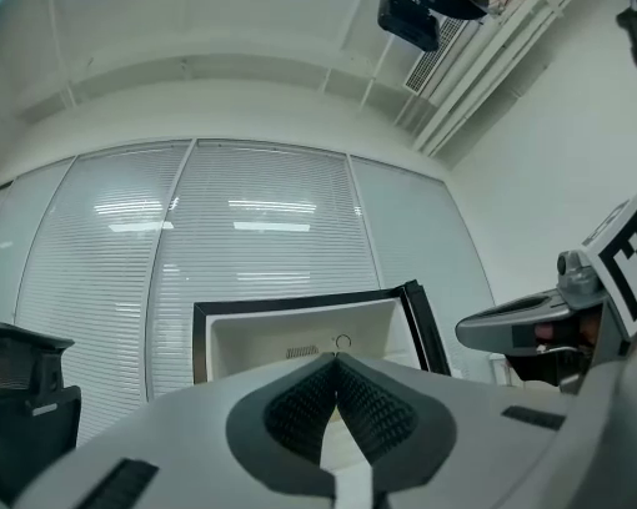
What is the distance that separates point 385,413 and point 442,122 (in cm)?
223.7

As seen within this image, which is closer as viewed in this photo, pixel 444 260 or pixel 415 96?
pixel 444 260

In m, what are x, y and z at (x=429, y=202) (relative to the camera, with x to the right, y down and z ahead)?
(0.895, -0.432, 1.368)

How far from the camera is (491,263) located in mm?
1261

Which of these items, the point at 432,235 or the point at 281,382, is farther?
the point at 432,235

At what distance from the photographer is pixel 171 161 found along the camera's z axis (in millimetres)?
975

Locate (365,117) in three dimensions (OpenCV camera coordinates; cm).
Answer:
(46.8, -144.7, 170.6)

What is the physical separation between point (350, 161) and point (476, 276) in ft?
4.363

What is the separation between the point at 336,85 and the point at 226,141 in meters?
1.499

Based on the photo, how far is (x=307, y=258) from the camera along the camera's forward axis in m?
0.923

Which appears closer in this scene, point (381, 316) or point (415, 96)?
point (381, 316)

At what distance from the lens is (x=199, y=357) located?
0.246m

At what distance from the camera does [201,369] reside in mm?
238

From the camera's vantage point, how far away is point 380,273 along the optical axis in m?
0.970

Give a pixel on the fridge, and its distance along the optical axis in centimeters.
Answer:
(294, 322), 37.2 centimeters

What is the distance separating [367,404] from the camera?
0.066m

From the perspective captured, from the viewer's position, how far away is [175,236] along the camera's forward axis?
2.655 feet

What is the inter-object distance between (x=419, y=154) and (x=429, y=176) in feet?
1.134
